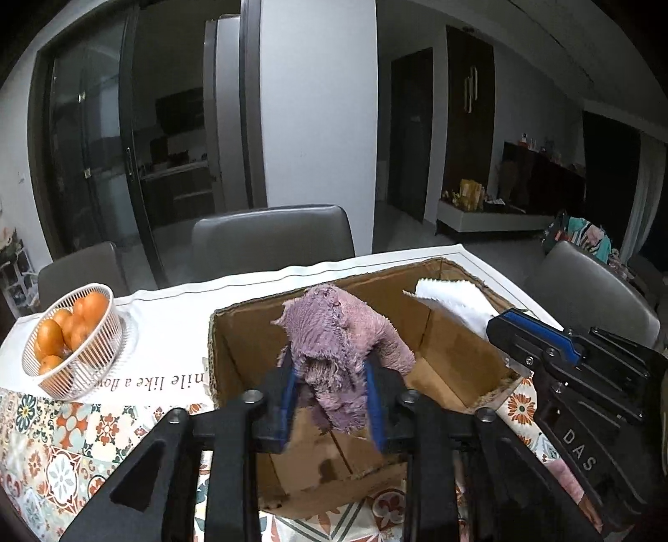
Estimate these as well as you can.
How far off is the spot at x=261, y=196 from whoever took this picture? 120 cm
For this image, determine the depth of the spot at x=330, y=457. 22 cm
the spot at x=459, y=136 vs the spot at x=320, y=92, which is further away the spot at x=459, y=136
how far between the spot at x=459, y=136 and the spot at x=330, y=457 267 cm
